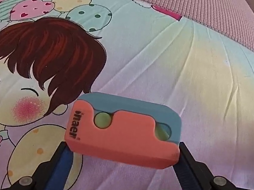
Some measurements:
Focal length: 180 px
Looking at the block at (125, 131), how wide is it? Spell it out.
four centimetres

